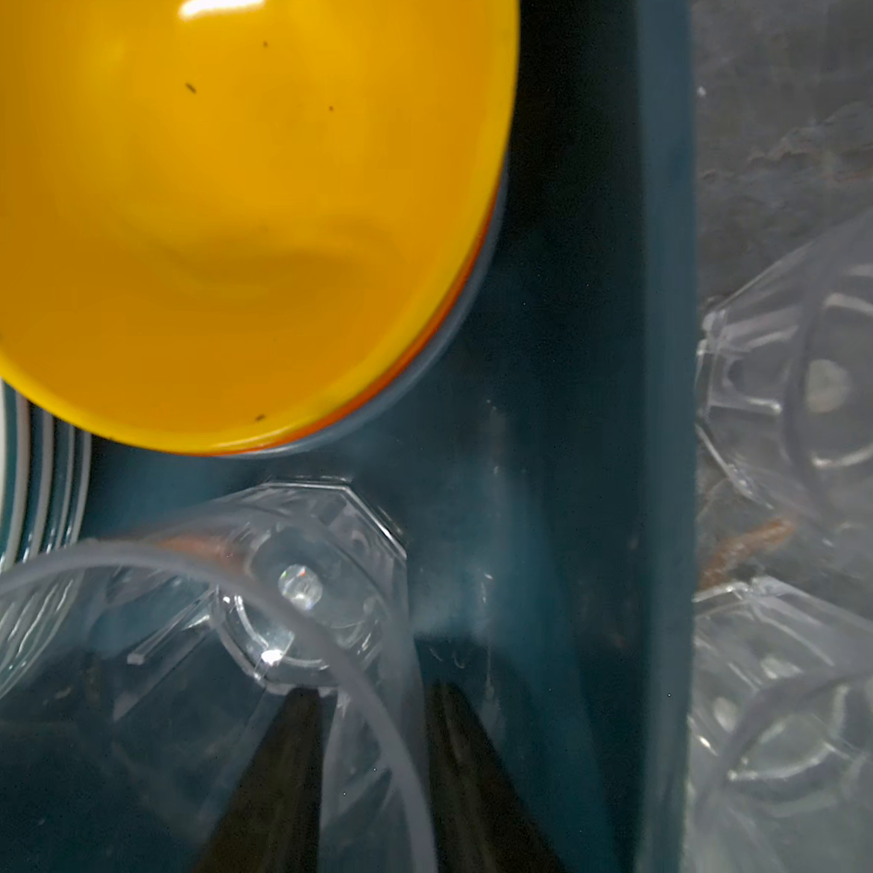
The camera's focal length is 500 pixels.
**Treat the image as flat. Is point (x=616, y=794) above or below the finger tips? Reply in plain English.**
In the image, point (x=616, y=794) is below the finger tips.

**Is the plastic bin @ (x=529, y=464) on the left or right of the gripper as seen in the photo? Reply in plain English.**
Should be right.

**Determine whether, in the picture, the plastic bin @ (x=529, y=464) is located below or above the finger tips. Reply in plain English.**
In the picture, the plastic bin @ (x=529, y=464) is above the finger tips.

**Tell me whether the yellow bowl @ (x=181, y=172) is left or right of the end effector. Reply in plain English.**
For the yellow bowl, it's left.

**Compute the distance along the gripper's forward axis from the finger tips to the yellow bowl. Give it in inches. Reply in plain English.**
Approximately 2.5 in.

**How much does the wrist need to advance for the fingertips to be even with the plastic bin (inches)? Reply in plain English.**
Estimated 2.1 in.

